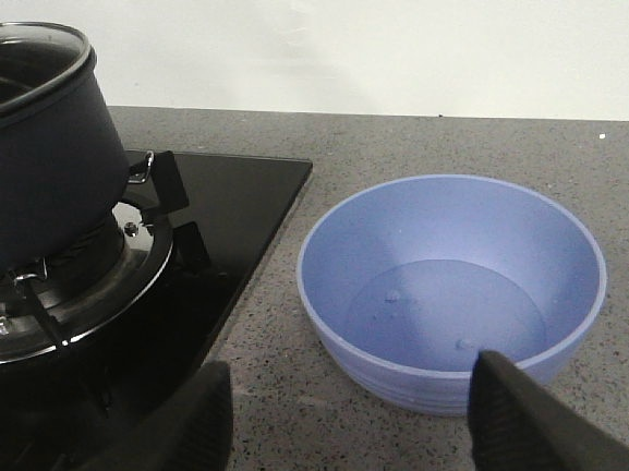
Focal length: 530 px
Input: Horizontally in the photo, is the path from the bowl @ column 427, row 272 to the pot @ column 63, row 164 to the right or to the left?
A) right
B) left
Output: B) left
Input: Does a forward translation of 40 cm leave the gripper's fingertips short of the point level with the bowl @ column 427, row 272?
A) Yes
B) No
Output: B) No
Input: quick one: in the image, would the pot @ column 63, row 164 go down or up to get to the bowl @ column 427, row 272?
A) up
B) down
Output: B) down
